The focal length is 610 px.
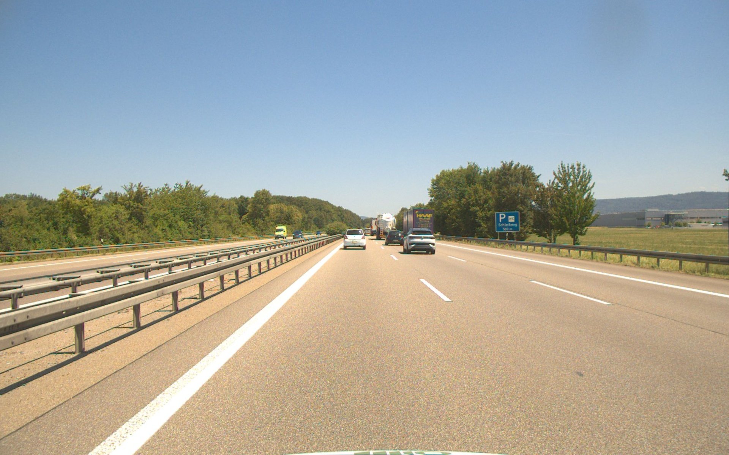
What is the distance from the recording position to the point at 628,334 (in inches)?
368

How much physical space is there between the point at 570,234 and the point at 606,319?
4649cm

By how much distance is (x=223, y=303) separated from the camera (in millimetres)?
12607

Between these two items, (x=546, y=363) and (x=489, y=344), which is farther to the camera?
(x=489, y=344)

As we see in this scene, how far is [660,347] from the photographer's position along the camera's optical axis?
8284 millimetres

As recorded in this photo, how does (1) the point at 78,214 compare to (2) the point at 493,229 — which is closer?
(1) the point at 78,214

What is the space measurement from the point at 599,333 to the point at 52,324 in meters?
7.39

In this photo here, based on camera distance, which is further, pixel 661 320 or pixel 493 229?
pixel 493 229

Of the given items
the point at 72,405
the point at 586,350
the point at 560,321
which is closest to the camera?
the point at 72,405

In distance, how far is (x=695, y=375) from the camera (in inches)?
264

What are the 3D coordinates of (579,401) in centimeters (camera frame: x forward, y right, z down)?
(542, 185, 150)

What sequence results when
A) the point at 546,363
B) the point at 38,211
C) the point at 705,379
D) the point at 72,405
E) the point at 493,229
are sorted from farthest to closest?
the point at 493,229 → the point at 38,211 → the point at 546,363 → the point at 705,379 → the point at 72,405

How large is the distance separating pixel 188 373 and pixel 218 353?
3.26ft

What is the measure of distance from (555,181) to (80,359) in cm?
6244

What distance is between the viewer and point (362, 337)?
339 inches

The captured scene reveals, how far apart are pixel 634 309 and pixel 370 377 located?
320 inches

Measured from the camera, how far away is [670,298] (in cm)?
1451

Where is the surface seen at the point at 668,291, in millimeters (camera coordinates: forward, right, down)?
(16340, 7934, 1719)

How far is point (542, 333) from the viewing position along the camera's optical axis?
30.6ft

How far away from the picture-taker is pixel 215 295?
14.4 meters

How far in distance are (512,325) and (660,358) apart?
9.02 feet

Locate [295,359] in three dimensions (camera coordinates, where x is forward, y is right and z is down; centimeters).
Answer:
(724, -88, 153)

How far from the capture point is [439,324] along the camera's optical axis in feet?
33.0
